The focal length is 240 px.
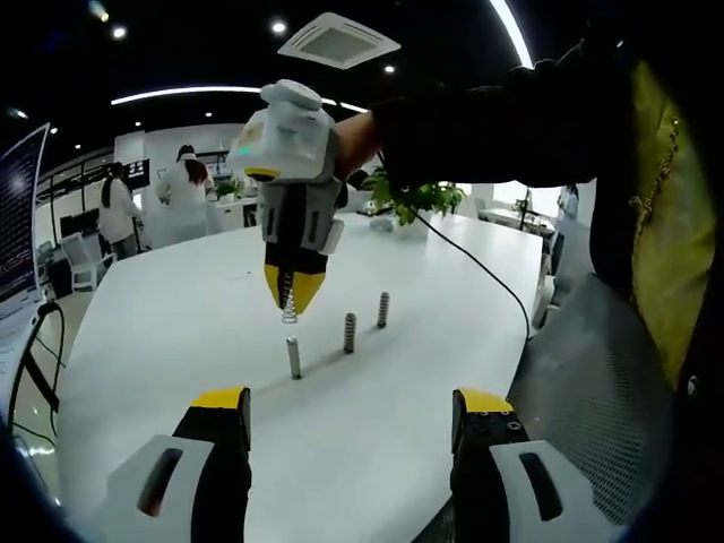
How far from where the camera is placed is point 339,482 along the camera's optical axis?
0.506ft

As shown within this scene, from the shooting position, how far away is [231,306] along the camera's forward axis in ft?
1.368

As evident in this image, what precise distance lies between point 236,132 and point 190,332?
5.910m

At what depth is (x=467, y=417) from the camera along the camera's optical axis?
77 millimetres

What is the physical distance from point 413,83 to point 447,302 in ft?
15.046

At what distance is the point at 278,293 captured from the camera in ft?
0.761

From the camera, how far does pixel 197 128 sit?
11.812ft

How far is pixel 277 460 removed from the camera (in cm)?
16.7

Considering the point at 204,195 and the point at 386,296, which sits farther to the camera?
the point at 204,195

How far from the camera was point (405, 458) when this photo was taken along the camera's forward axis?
17.8cm

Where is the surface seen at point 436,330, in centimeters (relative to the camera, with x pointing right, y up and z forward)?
(13.1, -8.2, 37.5)

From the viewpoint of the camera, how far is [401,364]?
0.994 ft

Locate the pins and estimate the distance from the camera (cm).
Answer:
[293,356], 25.6 cm

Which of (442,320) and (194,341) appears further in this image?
(442,320)

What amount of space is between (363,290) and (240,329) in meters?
0.264

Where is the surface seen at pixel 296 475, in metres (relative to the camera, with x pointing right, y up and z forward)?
(-0.053, -0.173, 0.156)

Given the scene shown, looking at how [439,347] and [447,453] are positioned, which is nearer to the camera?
[447,453]

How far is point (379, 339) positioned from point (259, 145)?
301 mm
